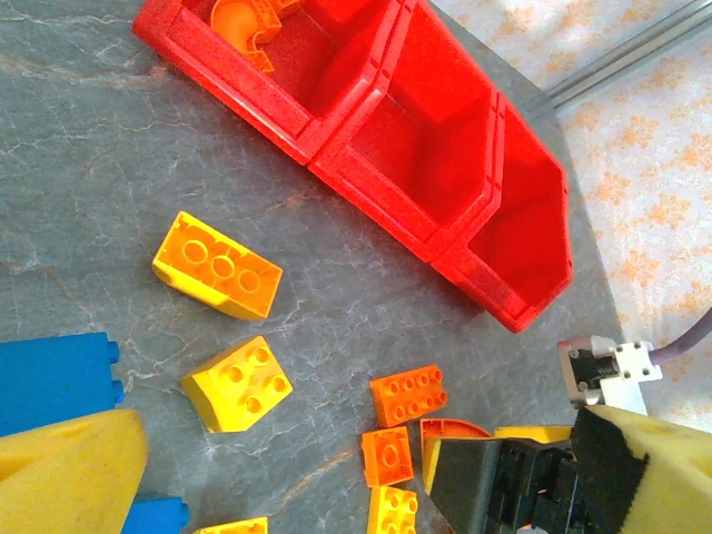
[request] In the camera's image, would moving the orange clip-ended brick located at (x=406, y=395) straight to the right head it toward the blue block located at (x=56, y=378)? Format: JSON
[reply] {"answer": "no"}
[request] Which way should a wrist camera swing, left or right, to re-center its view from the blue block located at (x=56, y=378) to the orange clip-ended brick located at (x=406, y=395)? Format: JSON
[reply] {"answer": "right"}
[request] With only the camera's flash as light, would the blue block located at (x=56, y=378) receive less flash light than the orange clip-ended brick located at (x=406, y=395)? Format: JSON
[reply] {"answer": "no"}
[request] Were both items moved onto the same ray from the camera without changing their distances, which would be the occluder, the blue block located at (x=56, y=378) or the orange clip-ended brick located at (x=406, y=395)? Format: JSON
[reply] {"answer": "the blue block"}
